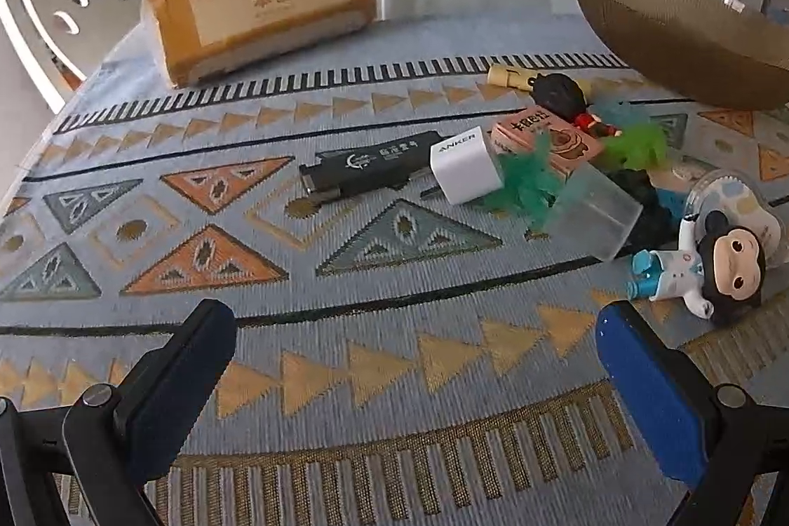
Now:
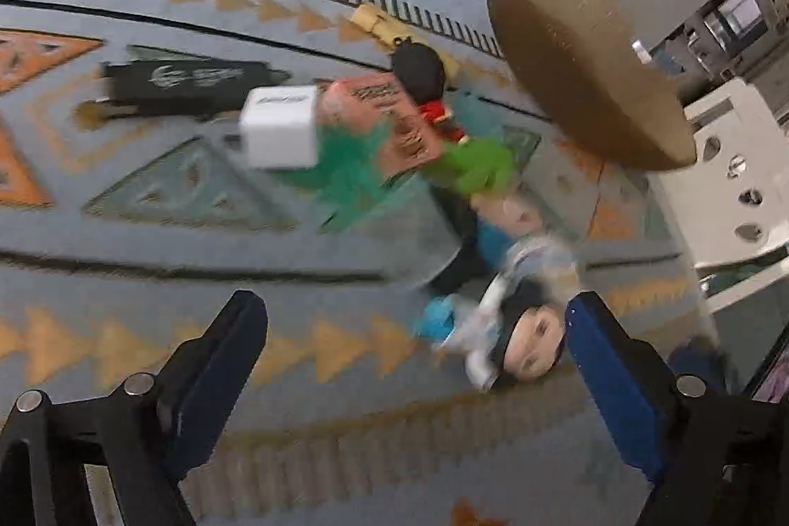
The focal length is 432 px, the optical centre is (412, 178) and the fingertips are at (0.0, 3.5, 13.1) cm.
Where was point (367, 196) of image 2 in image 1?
[554, 197]
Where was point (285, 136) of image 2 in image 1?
[470, 166]
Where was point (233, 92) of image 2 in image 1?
[417, 156]
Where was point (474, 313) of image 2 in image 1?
[674, 256]
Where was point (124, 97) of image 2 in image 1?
[327, 184]
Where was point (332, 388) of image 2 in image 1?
[572, 358]
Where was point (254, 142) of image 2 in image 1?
[447, 180]
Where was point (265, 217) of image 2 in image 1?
[475, 240]
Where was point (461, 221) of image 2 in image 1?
[634, 187]
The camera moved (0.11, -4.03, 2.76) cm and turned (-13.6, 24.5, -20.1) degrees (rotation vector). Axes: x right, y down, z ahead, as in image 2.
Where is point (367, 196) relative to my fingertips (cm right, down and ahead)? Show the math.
In image 1: (554, 197)
Lens distortion: small
With the camera's turn undone = (554, 197) rotated by (13.6, -24.5, 20.1) degrees = (371, 110)
Shift in y = 110 - 196 = -86 px
Pixels from centre = 110 - 178 = -68 px
Depth = (focal length · move down - pixels from centre · move ahead) / shift = (432 · (-4.03) - (-68) · 2.76) / (-86) = (-1740.96 - (-187.68)) / (-86) = -1553.28 / (-86) = 18.1 cm
Right of the camera = (x - centre x) · depth / focal length = (367 - 412) · 18.1 / 432 = -1.9 cm
Down from the camera = (y - centre y) · depth / focal length = (196 - 178) · 18.1 / 432 = 0.8 cm
Offset = (right, down, depth) - fingertips = (-1.9, 0.8, 18.1) - (0.0, 3.5, 13.1) = (-1.9, -2.7, 5.0) cm
Between the fingers? no
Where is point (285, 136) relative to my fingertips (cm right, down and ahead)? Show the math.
In image 1: (470, 166)
Lens distortion: small
With the camera's turn undone = (470, 166) rotated by (13.6, -24.5, 20.1) degrees = (303, 48)
Shift in y = 48 - 136 = -88 px
Pixels from centre = 48 - 178 = -130 px
Depth = (focal length · move down - pixels from centre · move ahead) / shift = (432 · (-4.03) - (-130) · 2.76) / (-88) = (-1740.96 - (-358.8)) / (-88) = -1382.16 / (-88) = 15.7 cm
Right of the camera ≈ -4.8 cm
Down from the camera ≈ -1.6 cm
Offset = (right, down, depth) - fingertips = (-4.8, -1.6, 15.7) - (0.0, 3.5, 13.1) = (-4.8, -5.1, 2.6) cm
Between the fingers? no
